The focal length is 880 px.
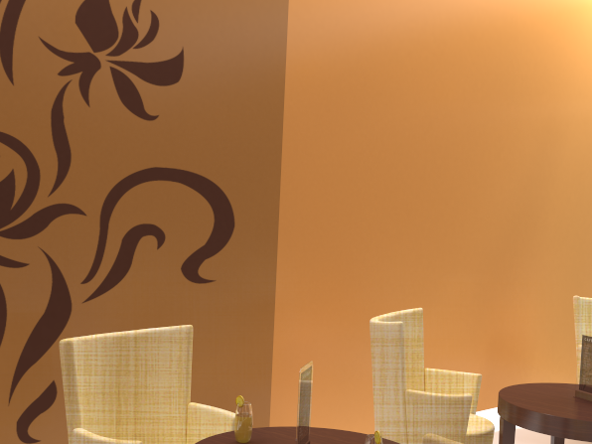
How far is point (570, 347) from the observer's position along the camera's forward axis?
740cm

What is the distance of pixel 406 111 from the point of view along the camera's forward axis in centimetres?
577

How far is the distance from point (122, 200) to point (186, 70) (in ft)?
2.51

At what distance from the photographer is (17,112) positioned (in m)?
3.93

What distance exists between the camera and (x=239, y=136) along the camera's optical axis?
15.8 feet

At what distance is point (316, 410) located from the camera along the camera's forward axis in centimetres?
533

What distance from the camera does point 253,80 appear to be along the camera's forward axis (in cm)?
486

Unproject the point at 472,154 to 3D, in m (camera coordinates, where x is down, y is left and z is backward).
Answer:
(-0.48, -1.26, -6.30)

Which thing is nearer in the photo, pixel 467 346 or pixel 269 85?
pixel 269 85

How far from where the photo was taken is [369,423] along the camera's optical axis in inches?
223

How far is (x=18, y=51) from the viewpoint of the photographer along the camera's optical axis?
3.92 m

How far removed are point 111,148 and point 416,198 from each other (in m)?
2.36

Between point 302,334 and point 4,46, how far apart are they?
2.37 metres

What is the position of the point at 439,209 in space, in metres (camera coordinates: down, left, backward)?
(-0.09, -0.99, -6.06)

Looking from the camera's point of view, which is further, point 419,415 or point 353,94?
point 353,94

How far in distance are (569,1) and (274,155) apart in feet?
11.2

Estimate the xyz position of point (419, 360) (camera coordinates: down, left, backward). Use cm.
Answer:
(78, -70, -499)

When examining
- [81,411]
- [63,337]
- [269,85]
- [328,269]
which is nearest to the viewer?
[81,411]

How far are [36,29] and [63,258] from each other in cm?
105

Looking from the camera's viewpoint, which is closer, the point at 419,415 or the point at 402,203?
the point at 419,415

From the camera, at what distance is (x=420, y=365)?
4987mm

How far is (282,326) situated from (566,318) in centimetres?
323

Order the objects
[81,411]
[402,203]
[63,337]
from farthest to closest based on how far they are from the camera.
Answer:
[402,203]
[63,337]
[81,411]
